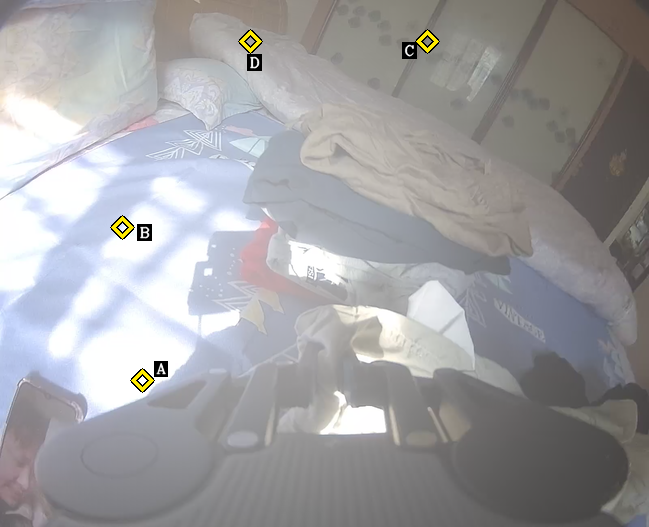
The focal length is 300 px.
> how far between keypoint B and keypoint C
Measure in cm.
Approximately 203.7 cm.
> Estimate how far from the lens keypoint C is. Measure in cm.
Approximately 142.3 cm.
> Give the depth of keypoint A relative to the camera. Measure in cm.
Approximately 21.6 cm.
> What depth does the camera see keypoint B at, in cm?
Approximately 31.7 cm.
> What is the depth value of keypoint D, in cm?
Approximately 75.6 cm.
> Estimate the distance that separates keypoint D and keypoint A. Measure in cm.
Approximately 105.0 cm.
